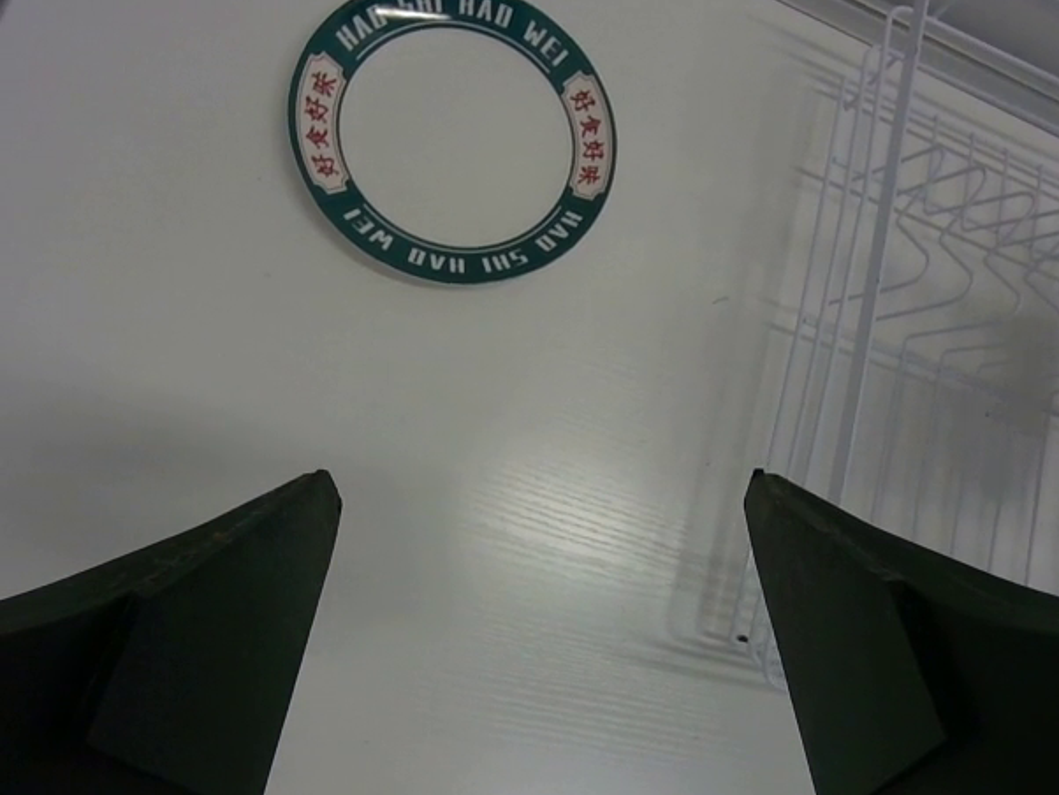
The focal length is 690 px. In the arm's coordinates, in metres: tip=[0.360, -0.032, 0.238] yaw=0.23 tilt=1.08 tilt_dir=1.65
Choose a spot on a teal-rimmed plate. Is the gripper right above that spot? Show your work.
Teal-rimmed plate: at (452, 136)
Where the gripper would land: (438, 519)
Offset right in the image ≈ 0.001 m
Offset up in the image ≈ 0.215 m
Image right, in the arm's axes = (cos(yaw), sin(yaw)) = (cos(0.23), sin(0.23)) = (0.974, 0.228)
Image up, in the arm's axes = (-sin(yaw), cos(yaw)) = (-0.228, 0.974)
Move = offset right * image right + offset up * image up = 0.001 * (0.974, 0.228) + 0.215 * (-0.228, 0.974) = (-0.048, 0.210) m
Target = tip + move = (0.360, -0.032) + (-0.048, 0.210) = (0.312, 0.178) m
Length of the move = sqrt((-0.048)^2 + 0.210^2) = 0.215 m
Lined up (within 0.02 m)? 0.215 >= 0.02, so no
